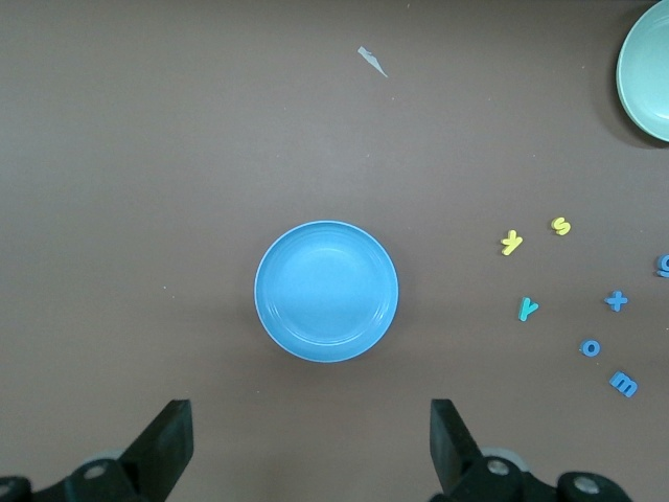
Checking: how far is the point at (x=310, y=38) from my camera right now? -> 54.9 centimetres
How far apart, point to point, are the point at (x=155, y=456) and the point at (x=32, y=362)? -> 60.8 centimetres
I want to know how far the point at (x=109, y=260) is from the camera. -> 57.0 centimetres
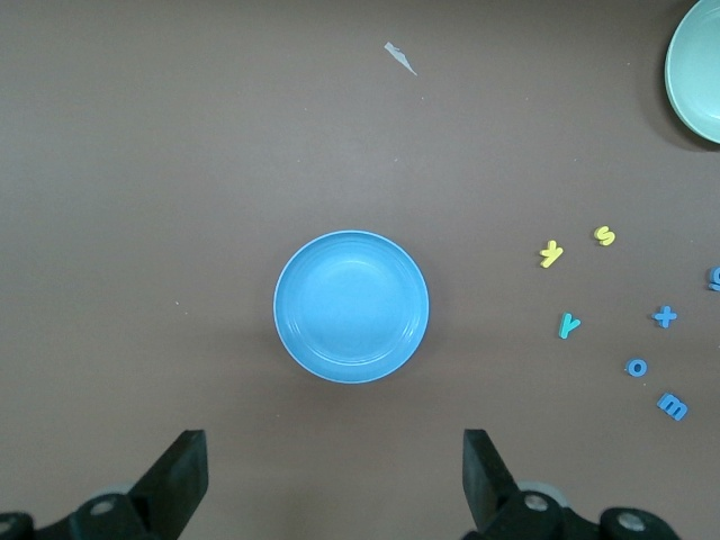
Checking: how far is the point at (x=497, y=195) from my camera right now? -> 57.0 centimetres
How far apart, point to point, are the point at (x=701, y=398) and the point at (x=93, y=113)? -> 89.9 centimetres
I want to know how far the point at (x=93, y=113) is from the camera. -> 54.9 centimetres
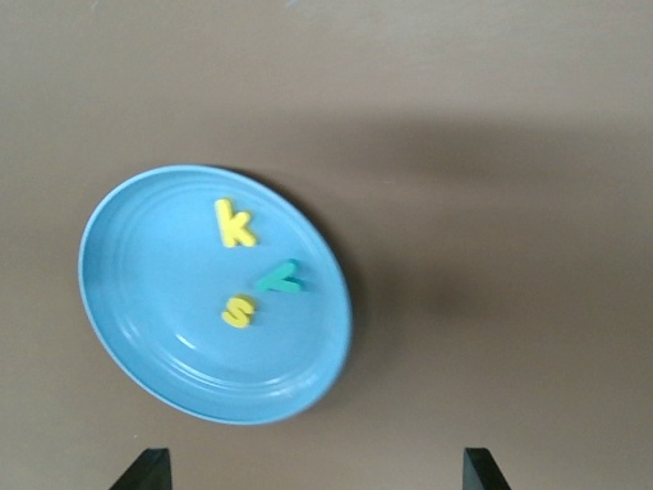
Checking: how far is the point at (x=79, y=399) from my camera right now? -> 43.6 centimetres
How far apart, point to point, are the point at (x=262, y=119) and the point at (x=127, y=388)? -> 25.9 centimetres
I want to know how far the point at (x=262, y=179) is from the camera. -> 32.9 centimetres
